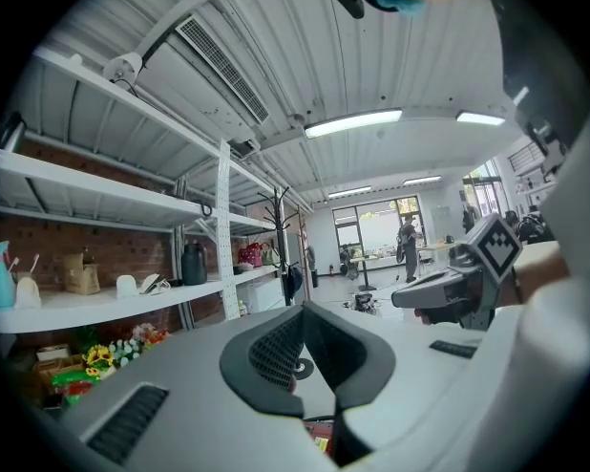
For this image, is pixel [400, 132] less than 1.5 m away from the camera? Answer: no
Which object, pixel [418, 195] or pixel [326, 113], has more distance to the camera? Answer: pixel [418, 195]
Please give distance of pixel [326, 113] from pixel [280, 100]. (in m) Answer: 0.63
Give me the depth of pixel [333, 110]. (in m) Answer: 1.50
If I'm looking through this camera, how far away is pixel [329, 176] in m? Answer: 3.44
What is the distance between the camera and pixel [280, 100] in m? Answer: 1.33
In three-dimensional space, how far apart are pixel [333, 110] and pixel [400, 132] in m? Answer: 1.40
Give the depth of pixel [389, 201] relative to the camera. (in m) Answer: 4.99
